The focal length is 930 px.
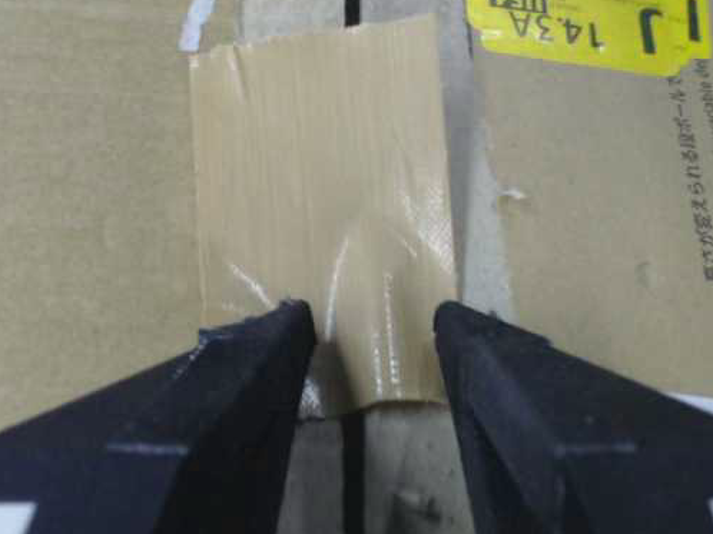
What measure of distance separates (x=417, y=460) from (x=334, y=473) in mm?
15

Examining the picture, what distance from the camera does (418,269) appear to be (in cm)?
17.5

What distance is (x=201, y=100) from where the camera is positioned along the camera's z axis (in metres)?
0.19

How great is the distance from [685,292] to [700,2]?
0.08m

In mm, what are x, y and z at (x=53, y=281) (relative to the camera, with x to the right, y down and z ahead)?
(-56, 3, 173)

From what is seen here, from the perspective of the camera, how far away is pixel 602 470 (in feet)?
0.28

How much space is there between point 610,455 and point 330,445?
0.09 m

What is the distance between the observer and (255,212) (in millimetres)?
180

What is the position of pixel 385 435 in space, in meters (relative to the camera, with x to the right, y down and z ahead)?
(0.005, 0.031, 0.168)

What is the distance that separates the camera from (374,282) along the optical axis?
0.571 ft

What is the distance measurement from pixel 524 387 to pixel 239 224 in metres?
0.09

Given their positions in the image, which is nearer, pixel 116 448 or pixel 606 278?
pixel 116 448

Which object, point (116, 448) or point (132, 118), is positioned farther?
point (132, 118)

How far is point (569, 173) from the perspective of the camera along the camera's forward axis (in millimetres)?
196

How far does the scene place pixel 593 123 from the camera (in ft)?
0.67

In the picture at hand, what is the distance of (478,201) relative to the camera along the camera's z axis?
0.620 ft

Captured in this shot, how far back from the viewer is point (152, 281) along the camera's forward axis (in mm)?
174

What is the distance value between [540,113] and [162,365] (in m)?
0.11

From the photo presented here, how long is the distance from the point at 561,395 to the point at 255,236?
3.40 inches

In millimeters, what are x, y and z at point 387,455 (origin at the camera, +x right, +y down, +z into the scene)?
(6, 34, 166)

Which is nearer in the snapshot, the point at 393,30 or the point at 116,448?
the point at 116,448
